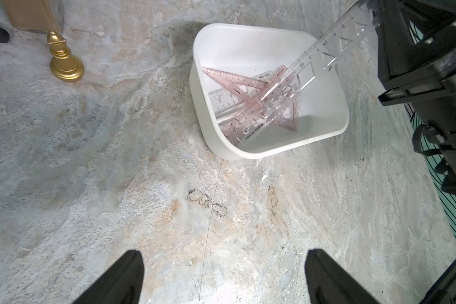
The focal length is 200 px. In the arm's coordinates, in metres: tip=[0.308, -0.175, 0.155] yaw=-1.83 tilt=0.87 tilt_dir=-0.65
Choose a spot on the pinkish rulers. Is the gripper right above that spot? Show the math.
Pinkish rulers: at (236, 83)
Going straight down, the gripper lands at: (170, 235)
Offset right in the picture ~ 0.085 m
Offset up in the picture ~ 0.207 m
Picture right, in the arm's axes = (cos(yaw), sin(yaw)) = (cos(-1.83), sin(-1.83)) = (-0.256, -0.967)
Picture up, in the arm's axes = (-sin(yaw), cos(yaw)) = (0.967, -0.256)
Move = offset right * picture right + offset up * picture up = 0.085 * (-0.256, -0.967) + 0.207 * (0.967, -0.256) = (0.178, -0.135) m
Goal = tip + move = (0.308, -0.175) + (0.178, -0.135) = (0.486, -0.310) m
Distance to move = sqrt(0.178**2 + (-0.135)**2) = 0.223 m
Lined up (within 0.02 m)? 0.223 >= 0.02, so no
